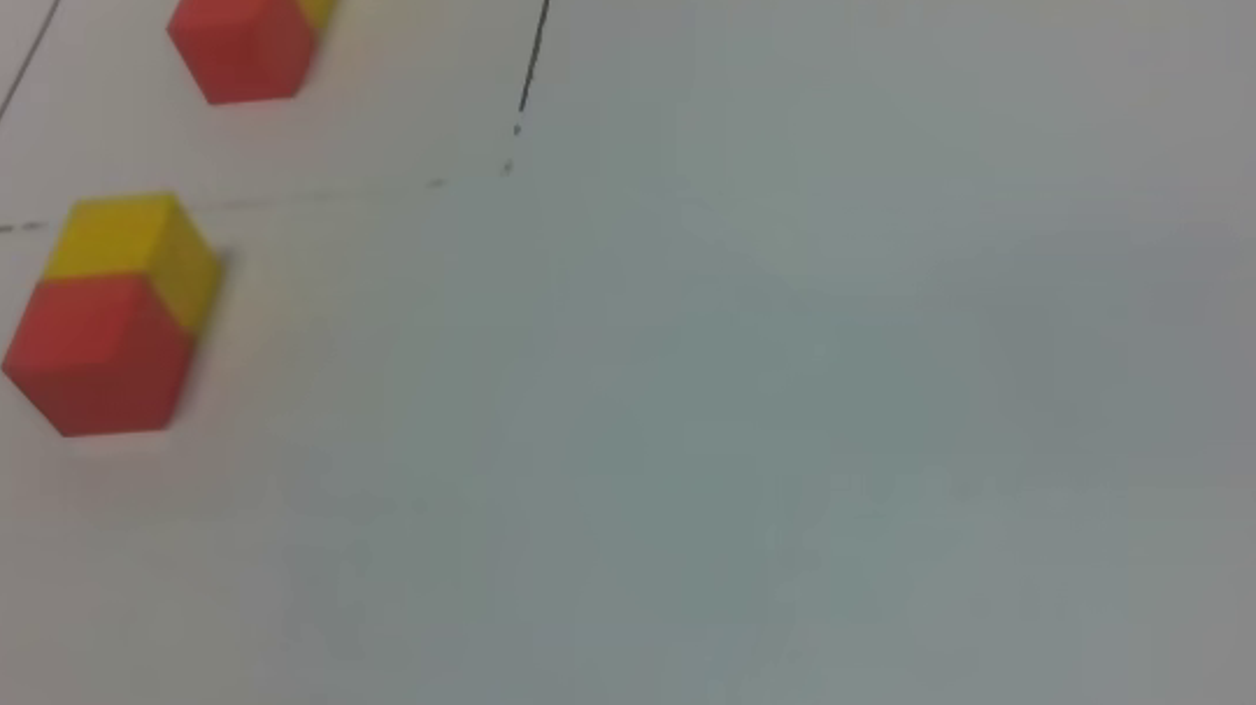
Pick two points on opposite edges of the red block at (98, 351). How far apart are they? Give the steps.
True size ≈ 5.2 cm
Edges: (93, 277), (104, 430)
Size in pixels = √((104 - 93)² + (430 - 277)²) = 153 px
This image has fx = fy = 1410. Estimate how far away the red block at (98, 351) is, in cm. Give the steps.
Distance = focal length × true size / size in pixels = 1410 × 5.2 / 153 = 47.9 cm
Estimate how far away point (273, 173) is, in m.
0.573
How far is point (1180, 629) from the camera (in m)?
0.381
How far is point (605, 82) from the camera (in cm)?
57.2
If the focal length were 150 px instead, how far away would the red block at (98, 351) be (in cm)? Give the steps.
Distance = focal length × true size / size in pixels = 150 × 5.2 / 153 = 5.1 cm
